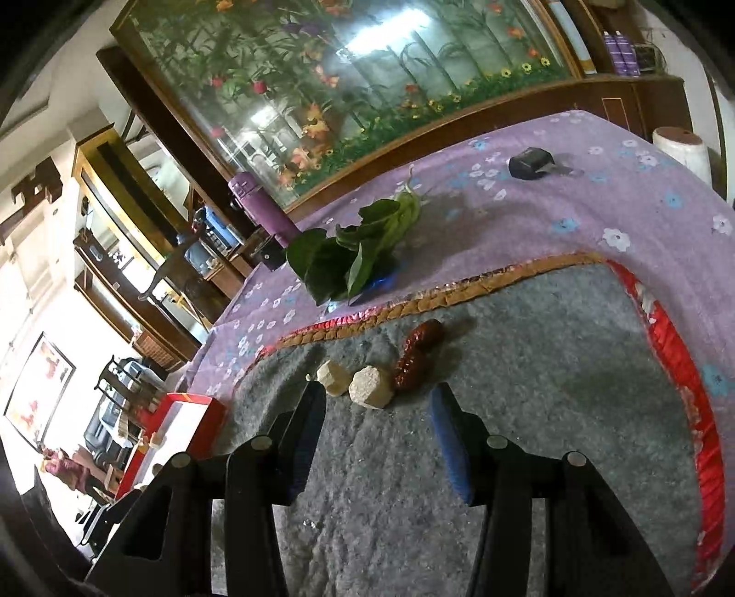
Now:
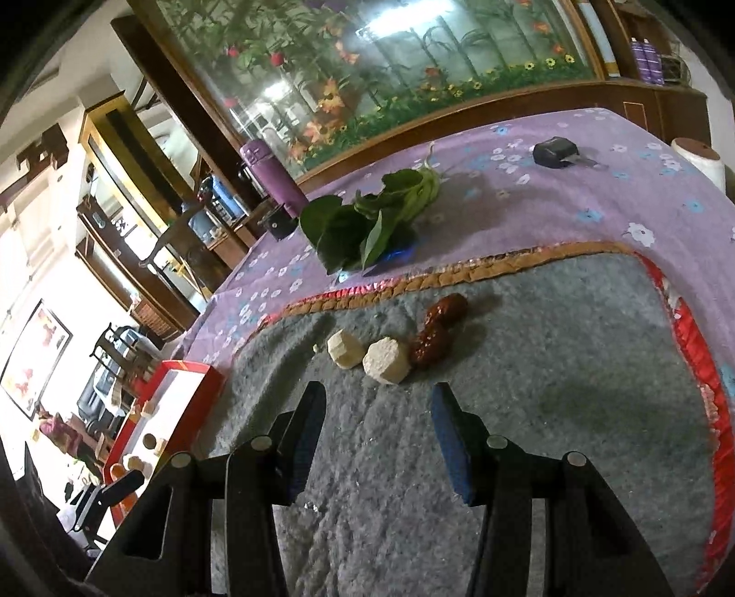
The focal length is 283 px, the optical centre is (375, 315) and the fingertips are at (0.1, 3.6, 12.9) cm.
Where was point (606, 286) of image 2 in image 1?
[578, 298]
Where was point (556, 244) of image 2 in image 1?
[529, 262]
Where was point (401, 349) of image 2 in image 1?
[383, 376]
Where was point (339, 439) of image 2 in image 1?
[332, 461]
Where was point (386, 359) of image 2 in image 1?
[369, 387]
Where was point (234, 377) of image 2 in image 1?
[236, 408]
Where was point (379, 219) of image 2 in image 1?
[359, 251]
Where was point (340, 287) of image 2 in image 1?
[328, 317]
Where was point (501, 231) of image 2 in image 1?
[480, 250]
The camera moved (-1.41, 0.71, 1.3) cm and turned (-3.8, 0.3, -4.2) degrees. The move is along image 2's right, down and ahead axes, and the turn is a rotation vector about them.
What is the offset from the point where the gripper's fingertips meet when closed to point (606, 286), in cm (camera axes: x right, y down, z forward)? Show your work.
In image 1: (578, 298)
Lens distortion: too large to triangulate
Depth ≈ 12.5 cm
Right of the camera ≈ 13.7 cm
Down from the camera ≈ -1.7 cm
From the fingertips = (right, down, depth) − fingertips = (13.7, -1.7, 12.5) − (0.1, 3.6, 12.9) = (13.6, -5.3, -0.4) cm
Between the fingers? no
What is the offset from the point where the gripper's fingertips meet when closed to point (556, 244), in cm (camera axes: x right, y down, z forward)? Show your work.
In image 1: (529, 262)
Lens distortion: too large to triangulate
Depth ≈ 15.9 cm
Right of the camera ≈ 12.4 cm
Down from the camera ≈ -4.8 cm
From the fingertips = (right, down, depth) − fingertips = (12.4, -4.8, 15.9) − (0.1, 3.6, 12.9) = (12.3, -8.4, 3.0) cm
Between the fingers? no
